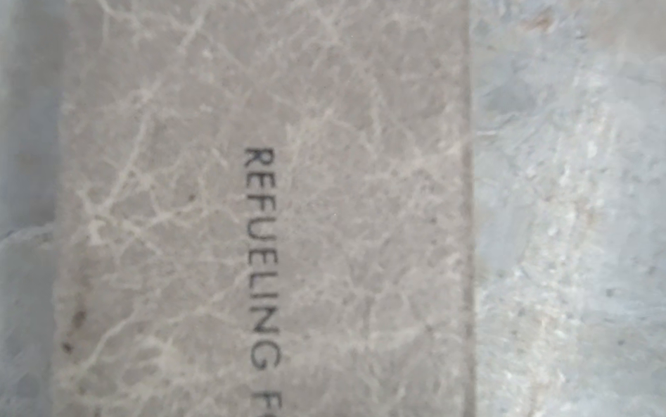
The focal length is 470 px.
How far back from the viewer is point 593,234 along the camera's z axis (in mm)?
116

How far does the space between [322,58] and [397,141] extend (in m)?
0.018

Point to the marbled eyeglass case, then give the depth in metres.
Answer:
(261,138), 0.075 metres

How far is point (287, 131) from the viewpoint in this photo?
0.076 metres

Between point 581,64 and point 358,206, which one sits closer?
point 358,206

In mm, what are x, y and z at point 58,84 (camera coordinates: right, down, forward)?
(-64, -27, 101)

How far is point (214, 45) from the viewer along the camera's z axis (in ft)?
0.243

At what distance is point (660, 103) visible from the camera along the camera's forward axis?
0.120 meters

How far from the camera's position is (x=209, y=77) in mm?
74

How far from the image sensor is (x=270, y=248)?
0.242 feet

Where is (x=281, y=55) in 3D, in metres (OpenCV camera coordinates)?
(-0.009, -0.023, 0.076)

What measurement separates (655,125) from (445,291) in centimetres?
7.4

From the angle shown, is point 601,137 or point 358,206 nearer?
point 358,206

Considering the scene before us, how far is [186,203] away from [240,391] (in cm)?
2.8

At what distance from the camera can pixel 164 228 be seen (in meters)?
0.071

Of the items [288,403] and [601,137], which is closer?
[288,403]

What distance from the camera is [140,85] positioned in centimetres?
7.2
